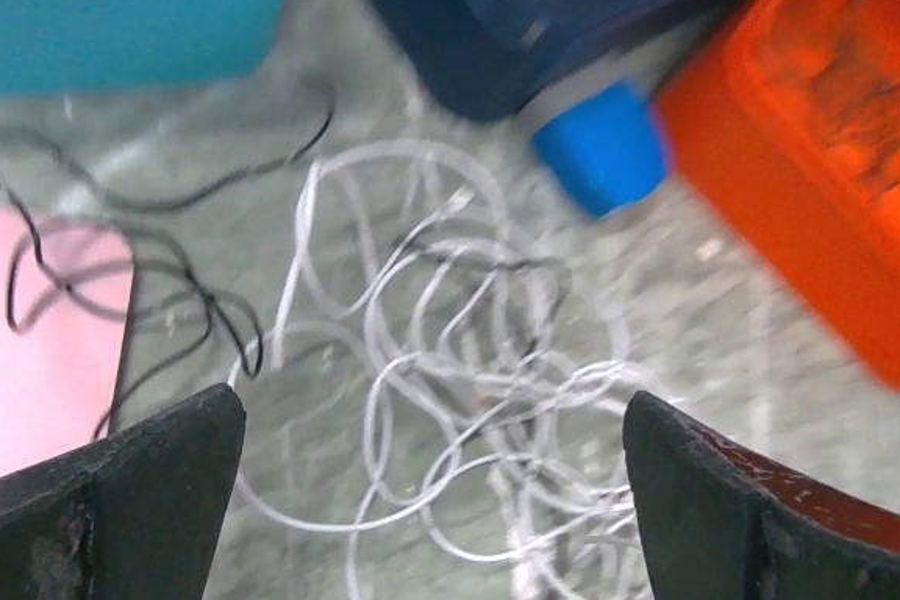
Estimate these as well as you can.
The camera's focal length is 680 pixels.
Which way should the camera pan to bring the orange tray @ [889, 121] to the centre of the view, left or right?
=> Right.
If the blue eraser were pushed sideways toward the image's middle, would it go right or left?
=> Left.
